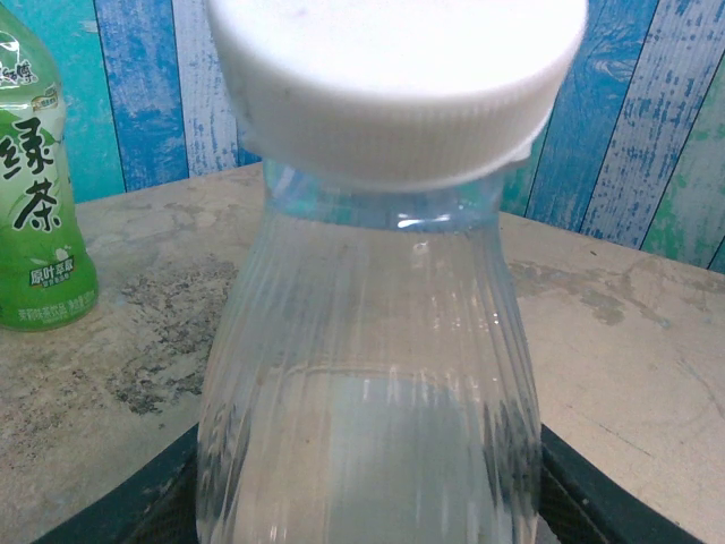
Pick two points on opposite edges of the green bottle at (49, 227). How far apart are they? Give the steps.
True size ≈ 17.3 cm
Opposite edges: (49, 52), (49, 328)
Apparent size = 328 - 52 = 276 px
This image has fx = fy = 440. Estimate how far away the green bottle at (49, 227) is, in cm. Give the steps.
Distance = focal length · true size / apparent size = 440 · 17.3 / 276 = 27.6 cm
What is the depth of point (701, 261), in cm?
57.2
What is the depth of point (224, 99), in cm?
64.2
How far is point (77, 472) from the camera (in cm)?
21.1
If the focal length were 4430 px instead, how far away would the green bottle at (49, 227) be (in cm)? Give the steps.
Distance = focal length · true size / apparent size = 4430 · 17.3 / 276 = 277.7 cm
